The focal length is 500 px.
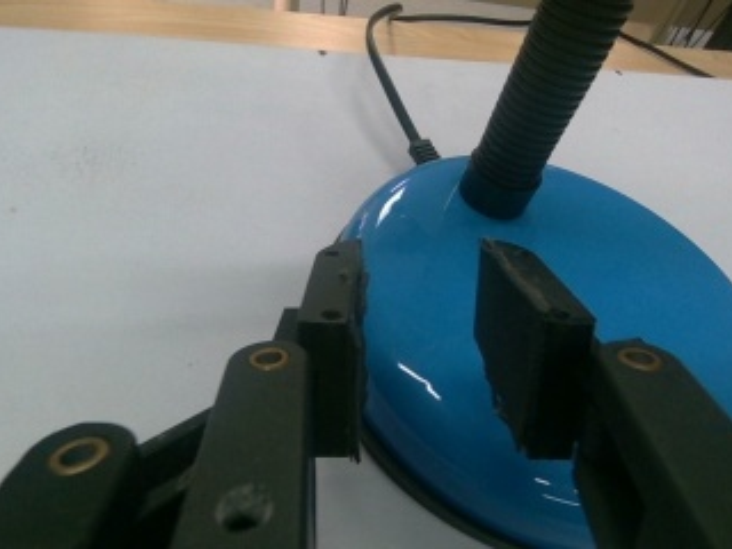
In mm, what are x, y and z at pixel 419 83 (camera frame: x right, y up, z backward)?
(29, 104, -269)

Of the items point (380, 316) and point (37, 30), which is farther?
point (37, 30)

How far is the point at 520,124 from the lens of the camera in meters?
0.142

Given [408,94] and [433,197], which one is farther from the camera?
[408,94]

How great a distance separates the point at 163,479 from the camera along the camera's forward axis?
63 mm

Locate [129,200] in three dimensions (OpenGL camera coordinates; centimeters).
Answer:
(-8.3, 2.6, -17.5)

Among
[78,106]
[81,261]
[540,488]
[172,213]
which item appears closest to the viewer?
[540,488]

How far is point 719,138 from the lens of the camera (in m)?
0.285

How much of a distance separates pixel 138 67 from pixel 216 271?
13.7 centimetres

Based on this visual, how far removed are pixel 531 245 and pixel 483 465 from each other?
7.3 cm

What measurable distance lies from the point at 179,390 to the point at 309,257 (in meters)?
0.062

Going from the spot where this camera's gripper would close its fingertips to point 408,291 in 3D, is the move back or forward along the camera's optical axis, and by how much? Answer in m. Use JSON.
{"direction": "forward", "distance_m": 0.023}

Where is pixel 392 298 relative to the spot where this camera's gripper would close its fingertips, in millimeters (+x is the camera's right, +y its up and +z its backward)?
(-4, -4, -21)

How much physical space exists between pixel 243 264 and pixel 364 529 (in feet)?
0.291

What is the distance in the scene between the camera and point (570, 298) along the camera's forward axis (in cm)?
8.0

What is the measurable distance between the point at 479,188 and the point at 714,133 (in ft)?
0.722

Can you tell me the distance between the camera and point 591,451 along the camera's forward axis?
72mm

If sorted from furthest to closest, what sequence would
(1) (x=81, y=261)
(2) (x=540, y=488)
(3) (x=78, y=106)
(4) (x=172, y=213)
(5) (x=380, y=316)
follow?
(3) (x=78, y=106) → (4) (x=172, y=213) → (1) (x=81, y=261) → (5) (x=380, y=316) → (2) (x=540, y=488)

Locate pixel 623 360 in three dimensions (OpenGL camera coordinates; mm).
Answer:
(36, -12, -69)

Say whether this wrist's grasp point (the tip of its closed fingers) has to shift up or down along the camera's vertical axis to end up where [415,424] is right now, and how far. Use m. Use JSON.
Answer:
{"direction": "down", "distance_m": 0.033}

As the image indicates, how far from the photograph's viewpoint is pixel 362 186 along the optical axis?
0.201 m

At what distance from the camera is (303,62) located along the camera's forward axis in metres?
0.264

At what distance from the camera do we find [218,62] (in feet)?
0.821

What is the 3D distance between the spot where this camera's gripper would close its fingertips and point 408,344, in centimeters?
2.0

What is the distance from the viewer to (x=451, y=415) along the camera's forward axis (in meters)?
0.114

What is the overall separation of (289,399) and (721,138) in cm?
32.6
